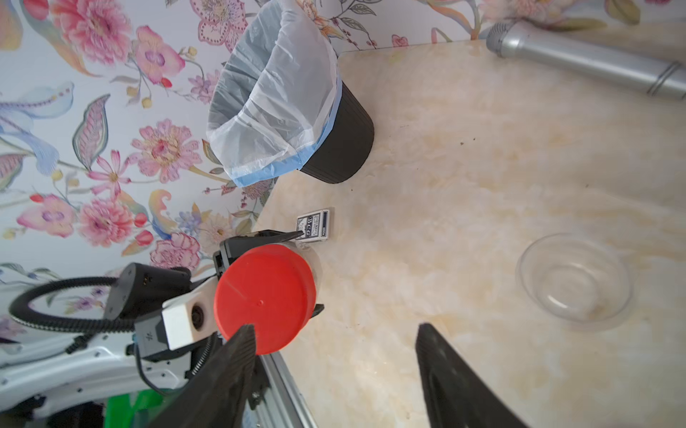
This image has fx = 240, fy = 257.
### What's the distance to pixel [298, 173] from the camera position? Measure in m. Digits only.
0.696

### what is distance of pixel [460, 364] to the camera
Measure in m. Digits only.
0.072

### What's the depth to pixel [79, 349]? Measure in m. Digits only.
0.253

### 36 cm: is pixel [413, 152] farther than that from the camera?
yes

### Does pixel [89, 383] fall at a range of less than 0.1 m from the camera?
no

